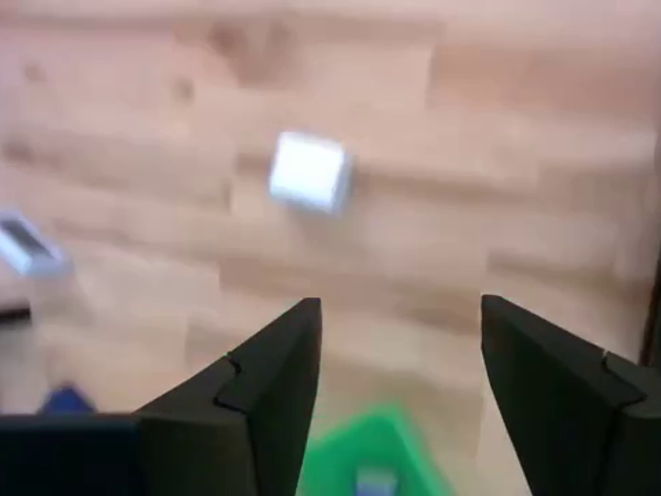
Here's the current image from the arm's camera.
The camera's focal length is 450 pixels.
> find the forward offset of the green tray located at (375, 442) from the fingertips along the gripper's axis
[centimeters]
13.9 centimeters
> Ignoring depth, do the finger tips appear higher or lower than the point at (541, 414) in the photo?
higher
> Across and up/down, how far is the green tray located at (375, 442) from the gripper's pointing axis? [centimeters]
0.6 centimeters to the left and 17.4 centimeters down
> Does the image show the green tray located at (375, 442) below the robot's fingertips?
yes
